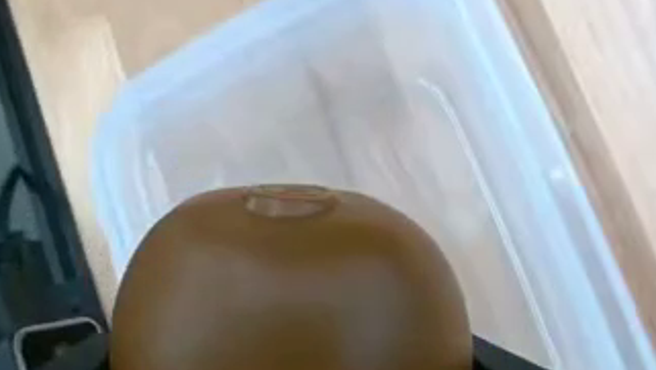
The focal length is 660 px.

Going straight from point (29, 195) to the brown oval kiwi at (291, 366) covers nine inches.
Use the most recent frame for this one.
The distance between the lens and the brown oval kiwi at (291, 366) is three inches.
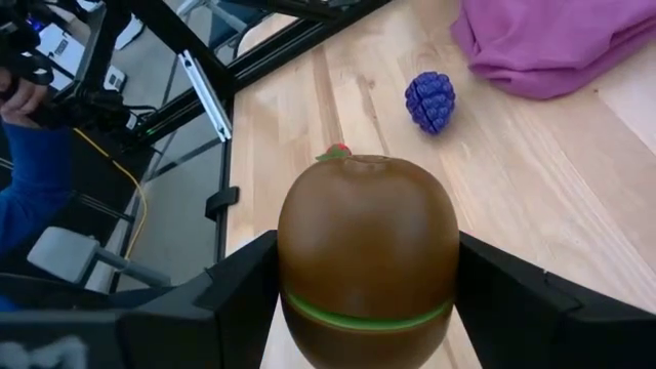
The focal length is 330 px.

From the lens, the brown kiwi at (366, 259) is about three inches away.
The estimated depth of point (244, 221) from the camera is seventeen inches.
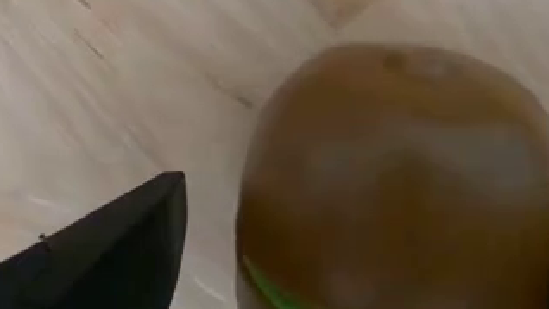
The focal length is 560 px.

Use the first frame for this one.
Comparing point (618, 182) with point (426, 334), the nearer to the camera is point (426, 334).
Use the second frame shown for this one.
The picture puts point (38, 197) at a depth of twenty-eight inches.
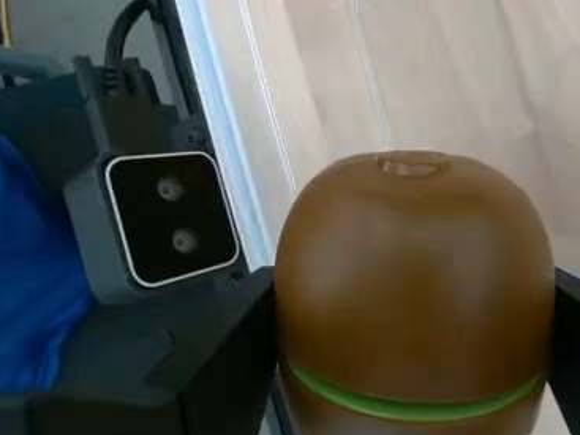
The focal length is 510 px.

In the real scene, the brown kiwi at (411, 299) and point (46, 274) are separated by twenty-five inches, point to point.
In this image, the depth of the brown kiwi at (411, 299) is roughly three inches.
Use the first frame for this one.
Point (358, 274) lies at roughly three inches from the camera.
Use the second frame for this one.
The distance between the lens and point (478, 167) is twelve inches.
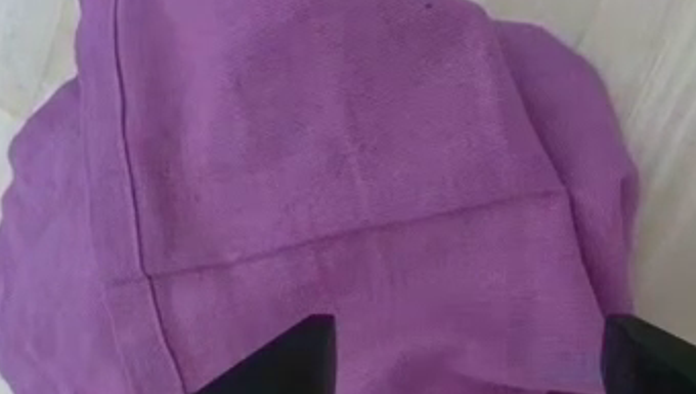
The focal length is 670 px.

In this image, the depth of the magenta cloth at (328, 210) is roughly seven inches.
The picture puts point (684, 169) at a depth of six inches.
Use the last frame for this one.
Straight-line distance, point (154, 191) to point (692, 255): five inches.
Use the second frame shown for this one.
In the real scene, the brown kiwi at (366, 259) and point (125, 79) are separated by one hundred eighty-four inches, point to point.
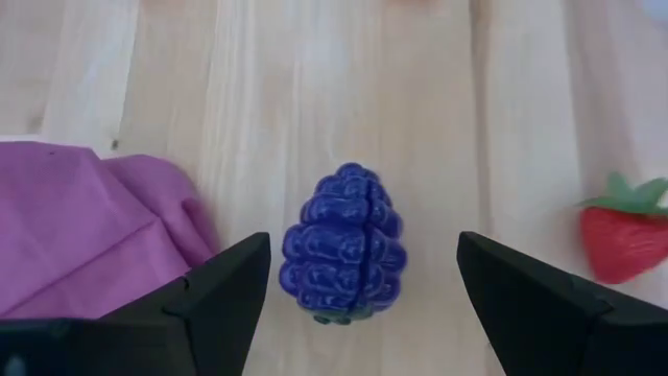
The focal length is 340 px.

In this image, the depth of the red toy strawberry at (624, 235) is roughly five inches.
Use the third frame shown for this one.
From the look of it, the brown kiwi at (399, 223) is three inches from the camera.
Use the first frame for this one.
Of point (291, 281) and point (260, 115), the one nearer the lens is point (291, 281).
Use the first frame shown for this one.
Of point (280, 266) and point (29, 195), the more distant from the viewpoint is point (29, 195).
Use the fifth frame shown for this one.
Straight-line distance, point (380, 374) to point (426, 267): one inch.
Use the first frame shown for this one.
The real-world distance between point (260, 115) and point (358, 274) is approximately six inches.
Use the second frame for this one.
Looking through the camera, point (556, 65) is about twelve inches away.
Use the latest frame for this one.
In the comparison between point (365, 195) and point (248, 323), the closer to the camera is point (248, 323).
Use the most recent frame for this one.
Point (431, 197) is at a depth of six inches.
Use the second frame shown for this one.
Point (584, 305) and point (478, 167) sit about eleven inches from each other.
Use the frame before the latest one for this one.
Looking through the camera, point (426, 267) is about six inches away.
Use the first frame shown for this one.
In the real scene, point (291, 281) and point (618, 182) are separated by six inches, point to point.
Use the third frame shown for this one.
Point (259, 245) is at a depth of four inches.
